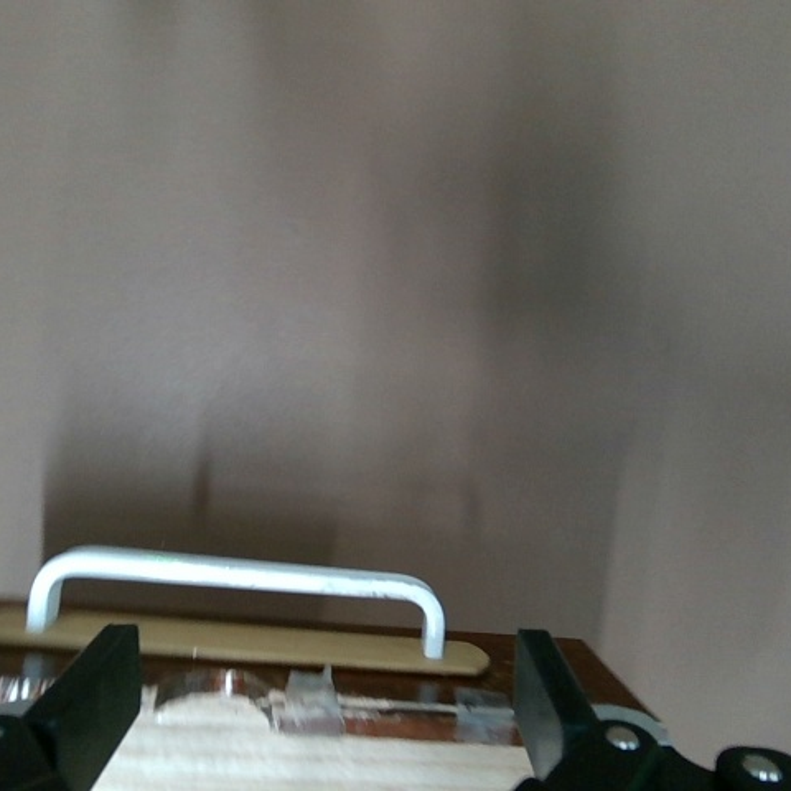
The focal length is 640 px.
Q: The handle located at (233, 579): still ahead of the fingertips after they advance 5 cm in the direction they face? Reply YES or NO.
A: YES.
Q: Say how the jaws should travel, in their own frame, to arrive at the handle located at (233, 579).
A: 4.7 cm to the left; 2.1 cm down; 10.1 cm forward.
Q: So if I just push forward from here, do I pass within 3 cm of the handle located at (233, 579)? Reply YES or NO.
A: NO.
